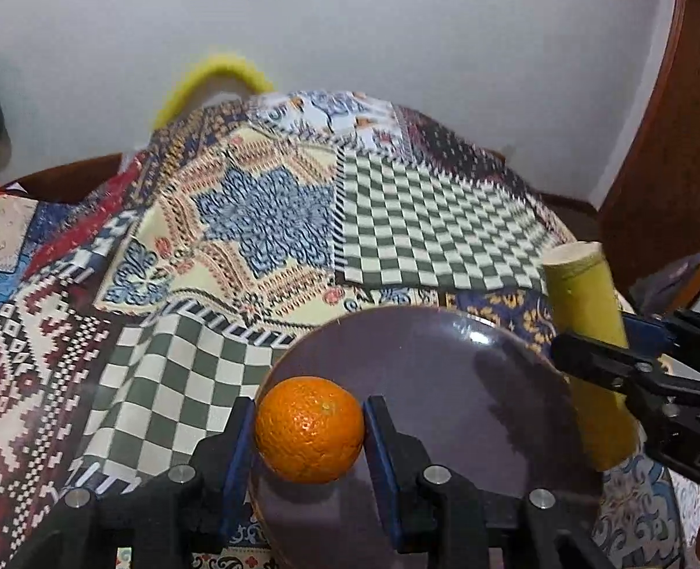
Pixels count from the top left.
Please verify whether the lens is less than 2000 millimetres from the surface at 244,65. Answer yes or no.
yes
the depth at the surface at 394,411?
179 millimetres
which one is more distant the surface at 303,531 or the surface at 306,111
the surface at 306,111
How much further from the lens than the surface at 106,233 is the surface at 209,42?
635 millimetres
